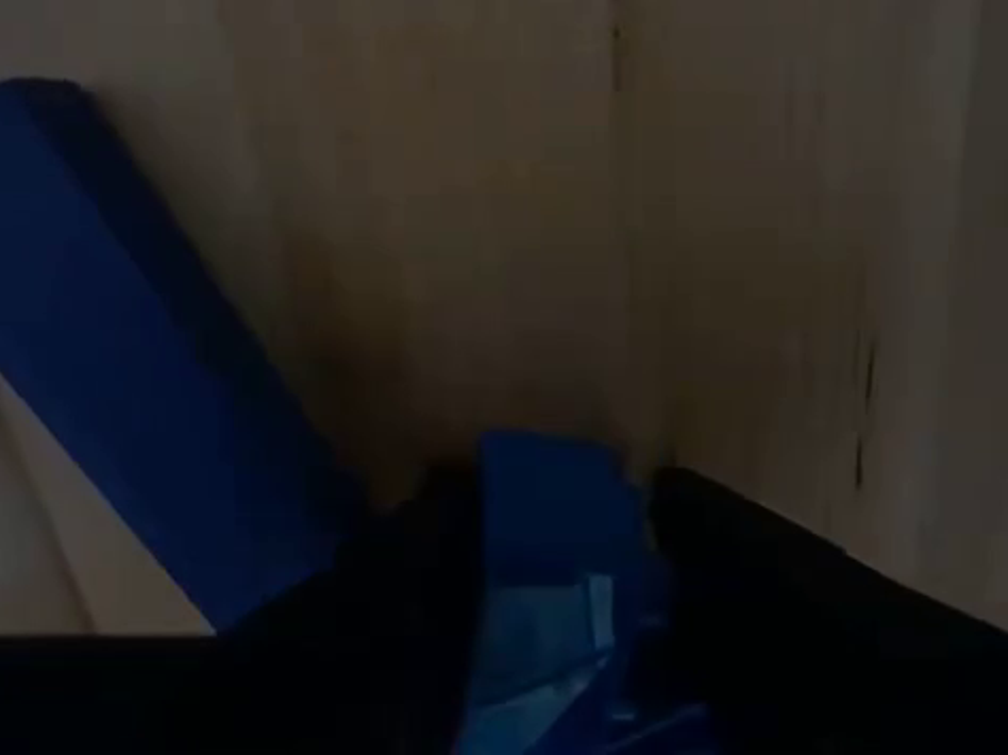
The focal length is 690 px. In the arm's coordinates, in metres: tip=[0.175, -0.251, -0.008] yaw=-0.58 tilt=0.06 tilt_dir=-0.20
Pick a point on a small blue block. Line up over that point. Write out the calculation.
Small blue block: at (549, 547)
Where the gripper would land: (574, 498)
Offset right in the image ≈ -0.007 m
Offset up in the image ≈ 0.006 m (measured in the arm's xy plane; from this camera angle, the point appears below the landing spot)
Image right, in the arm's axes = (cos(yaw), sin(yaw)) = (cos(-0.58), sin(-0.58)) = (0.836, -0.548)
Image up, in the arm's axes = (-sin(yaw), cos(yaw)) = (0.548, 0.836)
Move = offset right · image right + offset up · image up = -0.007 · (0.836, -0.548) + 0.006 · (0.548, 0.836) = (-0.003, 0.009) m
Target = tip + move = (0.175, -0.251) + (-0.003, 0.009) = (0.172, -0.242) m
Distance to move = √((-0.003)² + 0.009²) = 0.009 m
Lined up before the move (within 0.02 m)? 0.009 < 0.02, so yes
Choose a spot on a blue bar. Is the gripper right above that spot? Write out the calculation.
Blue bar: at (103, 339)
Where the gripper would land: (574, 498)
Offset right in the image ≈ -0.058 m
Offset up in the image ≈ 0.032 m
Image right, in the arm's axes = (cos(yaw), sin(yaw)) = (cos(-0.58), sin(-0.58)) = (0.836, -0.548)
Image up, in the arm's axes = (-sin(yaw), cos(yaw)) = (0.548, 0.836)
Move = offset right · image right + offset up · image up = -0.058 · (0.836, -0.548) + 0.032 · (0.548, 0.836) = (-0.031, 0.059) m
Target = tip + move = (0.175, -0.251) + (-0.031, 0.059) = (0.144, -0.192) m
Distance to move = √((-0.031)² + 0.059²) = 0.067 m
Lined up (within 0.02 m)? 0.067 ≥ 0.02, so no
